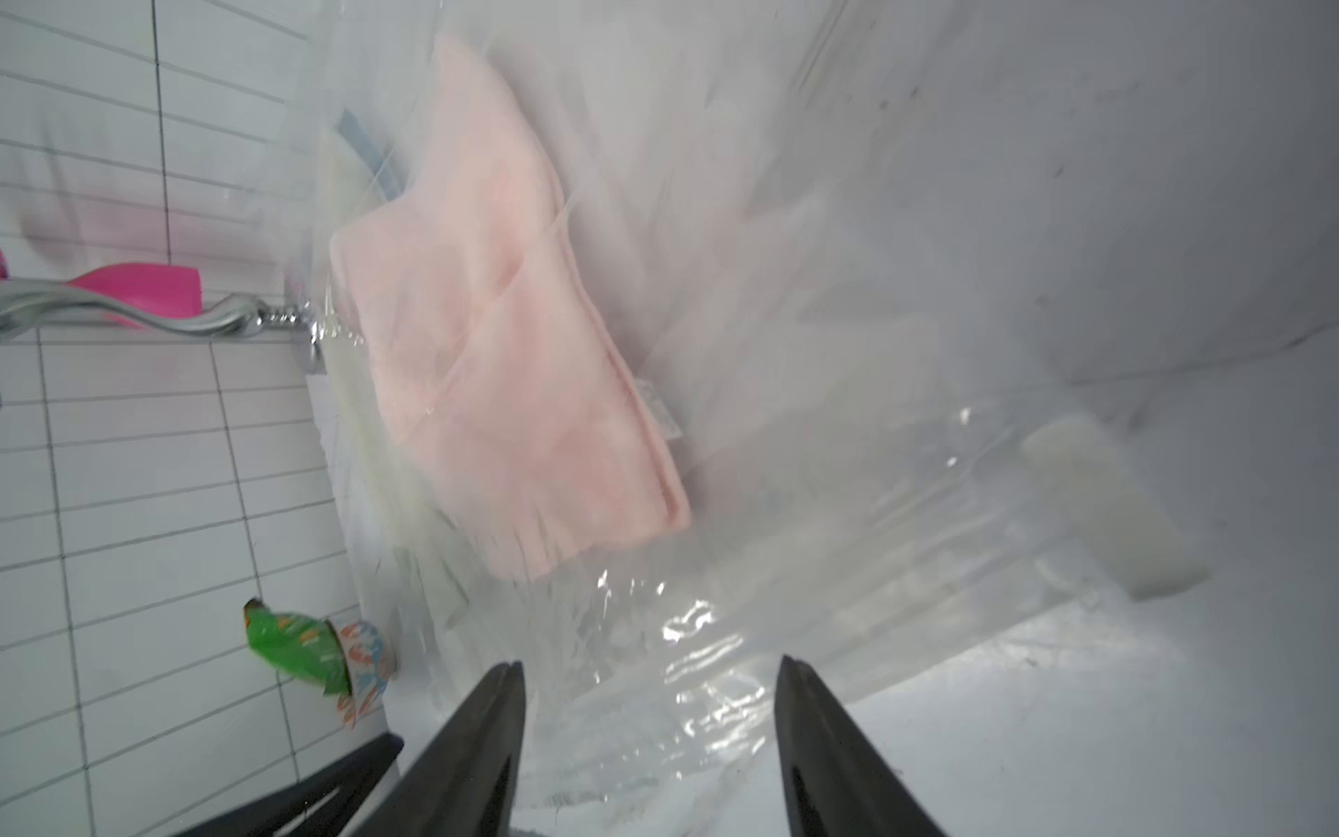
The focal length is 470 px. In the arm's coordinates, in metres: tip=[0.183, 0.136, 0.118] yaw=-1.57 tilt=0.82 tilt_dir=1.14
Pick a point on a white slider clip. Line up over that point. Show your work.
White slider clip: at (1109, 508)
Going straight down, the gripper lands at: (863, 535)
Offset right in the picture ≈ 0.062 m
Offset up in the picture ≈ 0.024 m
Picture right, in the arm's axes = (cos(yaw), sin(yaw)) = (cos(-1.57), sin(-1.57)) = (0.001, -1.000)
Picture up, in the arm's axes = (-sin(yaw), cos(yaw)) = (1.000, 0.001)
Move = offset right · picture right + offset up · picture up = 0.062 · (0.001, -1.000) + 0.024 · (1.000, 0.001) = (0.024, -0.062) m
Target = tip + move = (0.183, 0.136) + (0.024, -0.062) = (0.207, 0.074) m
Distance to move = √(0.024² + (-0.062)²) = 0.066 m
Lined up before the move (within 0.02 m)? 0.066 ≥ 0.02, so no
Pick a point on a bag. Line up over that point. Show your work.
Bag: at (798, 578)
Going straight down, the gripper lands at: (863, 535)
Offset right in the picture ≈ -0.025 m
Offset up in the picture ≈ -0.025 m
Picture right, in the arm's axes = (cos(yaw), sin(yaw)) = (cos(-1.57), sin(-1.57)) = (0.001, -1.000)
Picture up, in the arm's axes = (-sin(yaw), cos(yaw)) = (1.000, 0.001)
Move = offset right · picture right + offset up · picture up = -0.025 · (0.001, -1.000) + (-0.025) · (1.000, 0.001) = (-0.025, 0.025) m
Target = tip + move = (0.183, 0.136) + (-0.025, 0.025) = (0.158, 0.161) m
Distance to move = √((-0.025)² + 0.025²) = 0.035 m
Lined up before the move (within 0.02 m)? 0.035 ≥ 0.02, so no
